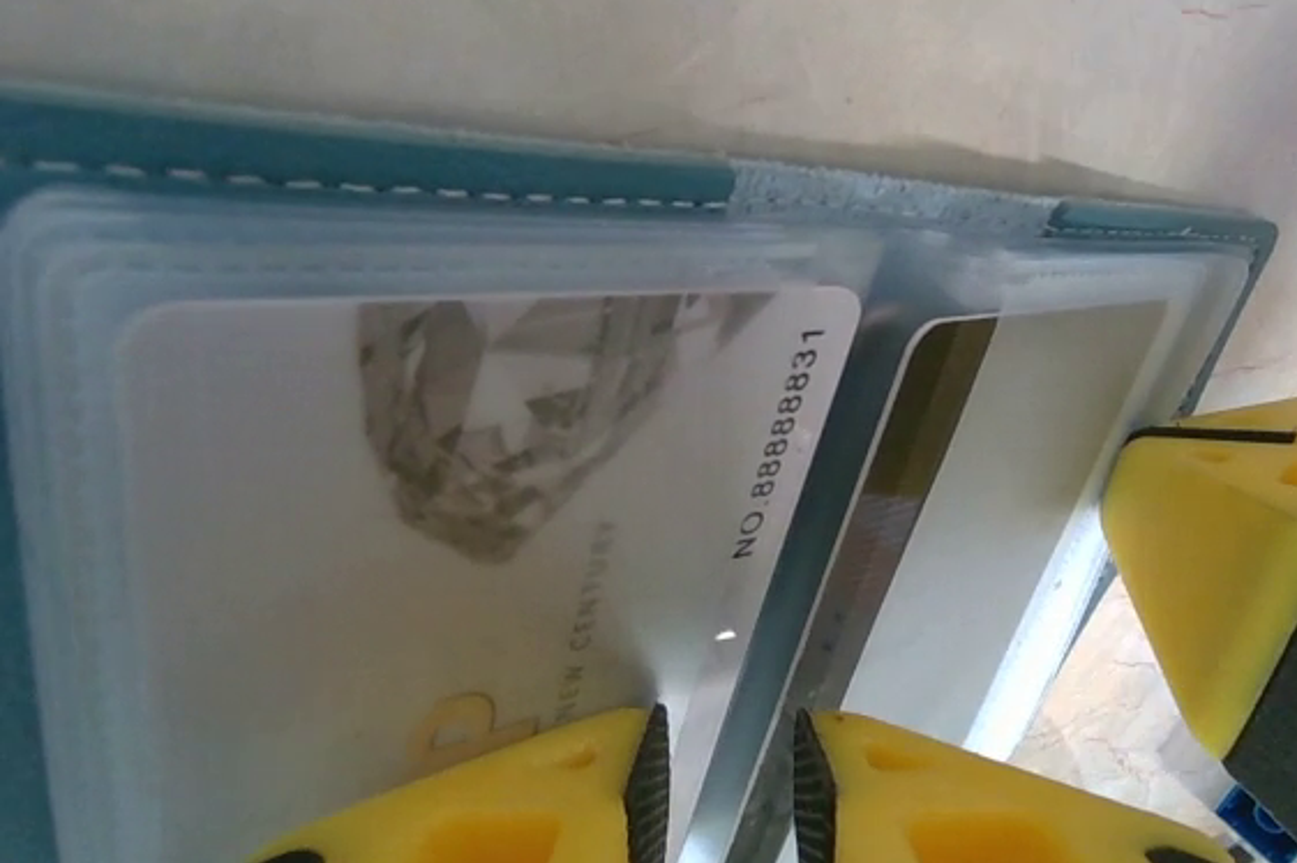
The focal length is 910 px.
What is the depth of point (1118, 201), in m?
0.108
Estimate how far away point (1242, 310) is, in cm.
14.3
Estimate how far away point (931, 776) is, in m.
0.073
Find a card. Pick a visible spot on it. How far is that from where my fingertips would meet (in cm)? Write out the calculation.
Where the fingertips would meet: pixel (732, 756), depth ≈ 9.3 cm
Card: pixel (439, 531), depth ≈ 6.6 cm
Forward = object depth − fingertip depth = 6.6 − 9.3 = -2.7 cm
Right of the fingertips ≈ -2.2 cm
Down from the fingertips ≈ -2.7 cm
Total distance = √(forward² + right² + down²) = √((-2.7)² + (-2.2)² + (-2.7)²) = 4.4 cm
